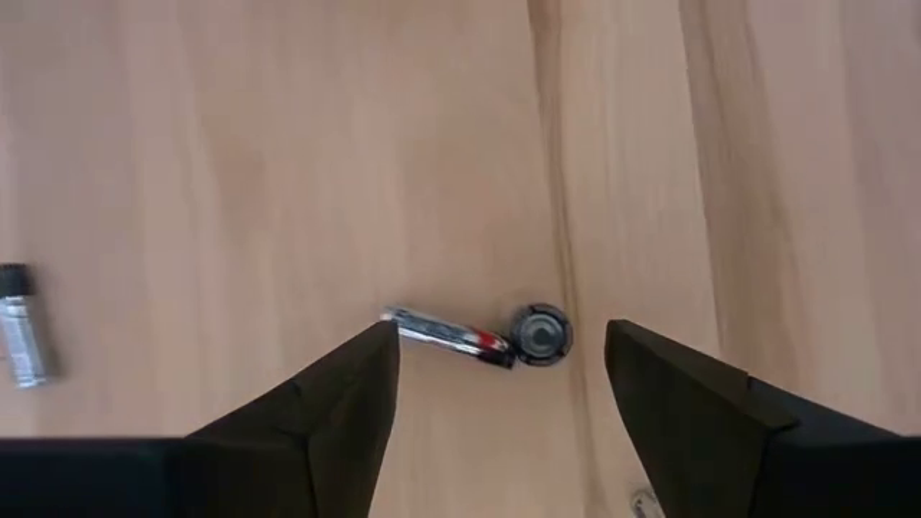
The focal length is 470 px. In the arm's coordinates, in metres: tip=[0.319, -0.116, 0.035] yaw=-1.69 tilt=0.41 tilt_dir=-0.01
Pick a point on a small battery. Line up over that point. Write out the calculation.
Small battery: at (481, 344)
Going straight down, the gripper lands at: (502, 331)
Gap right in the image ≈ -0.007 m
Gap up in the image ≈ -0.004 m
Image right, in the arm's axes = (cos(yaw), sin(yaw)) = (cos(-1.69), sin(-1.69)) = (-0.119, -0.993)
Image up, in the arm's axes = (-sin(yaw), cos(yaw)) = (0.993, -0.119)
Move = gap right × image right + gap up × image up = -0.007 × (-0.119, -0.993) + (-0.004) × (0.993, -0.119) = (-0.003, 0.007) m
Goal = tip + move = (0.319, -0.116) + (-0.003, 0.007) = (0.316, -0.109) m
Length of the move = √((-0.003)² + 0.007²) = 0.008 m
Lined up already (within 0.02 m)? 0.008 < 0.02, so yes
